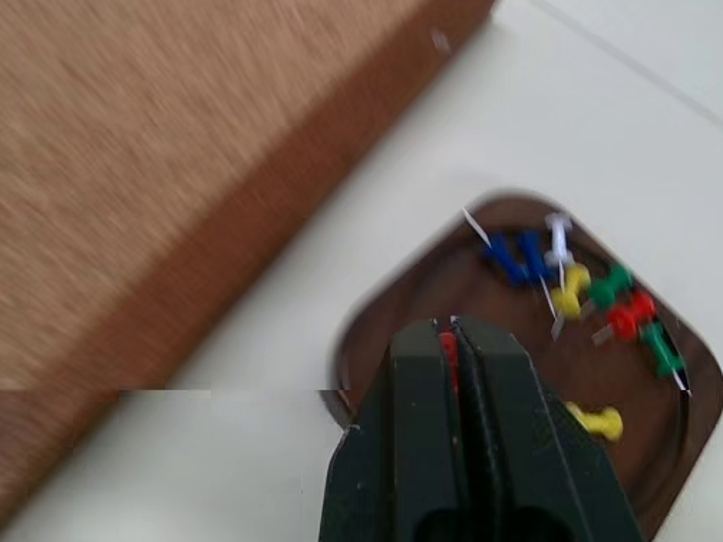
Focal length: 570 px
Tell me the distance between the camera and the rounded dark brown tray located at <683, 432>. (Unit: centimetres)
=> 14.5 cm.
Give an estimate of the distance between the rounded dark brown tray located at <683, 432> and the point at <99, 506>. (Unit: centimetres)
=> 14.2 cm.
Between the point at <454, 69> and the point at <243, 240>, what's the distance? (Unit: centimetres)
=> 10.0 cm.
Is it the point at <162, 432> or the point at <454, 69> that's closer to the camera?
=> The point at <162, 432>.
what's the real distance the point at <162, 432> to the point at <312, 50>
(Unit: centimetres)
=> 11.0 cm.
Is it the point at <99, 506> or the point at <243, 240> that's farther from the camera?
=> The point at <243, 240>.
